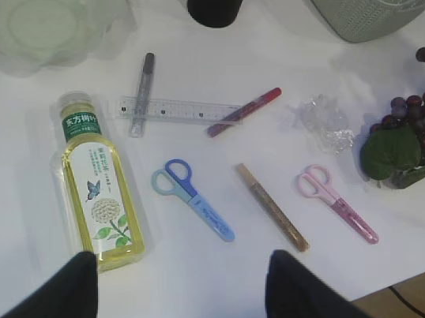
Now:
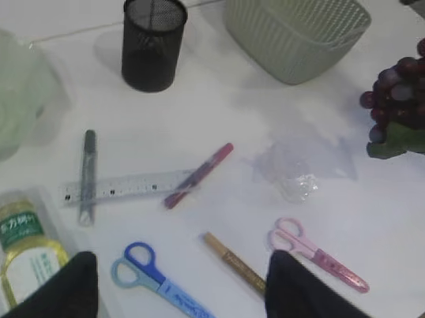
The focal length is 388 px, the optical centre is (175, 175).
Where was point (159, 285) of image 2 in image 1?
[191, 198]
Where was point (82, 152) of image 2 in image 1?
[141, 72]
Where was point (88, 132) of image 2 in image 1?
[148, 54]
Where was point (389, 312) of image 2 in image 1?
[393, 263]
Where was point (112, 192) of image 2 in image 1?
[163, 112]
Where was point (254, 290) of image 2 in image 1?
[273, 220]
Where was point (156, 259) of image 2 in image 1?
[191, 176]
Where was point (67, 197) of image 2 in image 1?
[123, 109]
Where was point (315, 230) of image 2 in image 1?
[341, 181]
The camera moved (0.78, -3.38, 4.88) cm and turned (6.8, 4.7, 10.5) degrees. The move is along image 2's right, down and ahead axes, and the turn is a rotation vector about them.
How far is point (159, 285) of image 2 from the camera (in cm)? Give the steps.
Match in image 1: (191, 198)
Lens distortion: small
With the camera's turn undone = (191, 198) rotated by (-6.8, -4.7, -10.5) degrees = (168, 244)
Disparity in y = 244 - 285 = -41 px
Pixels from centre = 244 - 175 = 69 px
Depth = (focal length * move down - pixels from centre * move ahead) / disparity = (388 * (-3.38) - 69 * 4.88) / (-41) = (-1311.44 - 336.72) / (-41) = -1648.16 / (-41) = 40.2 cm
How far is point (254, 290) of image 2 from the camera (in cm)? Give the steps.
Match in image 1: (273, 220)
Lens distortion: small
With the camera's turn undone = (273, 220) rotated by (-6.8, -4.7, -10.5) degrees = (252, 250)
Disparity in y = 250 - 290 = -40 px
Pixels from centre = 250 - 175 = 75 px
Depth = (focal length * move down - pixels from centre * move ahead) / disparity = (388 * (-3.38) - 75 * 4.88) / (-40) = (-1311.44 - 366) / (-40) = -1677.44 / (-40) = 41.9 cm
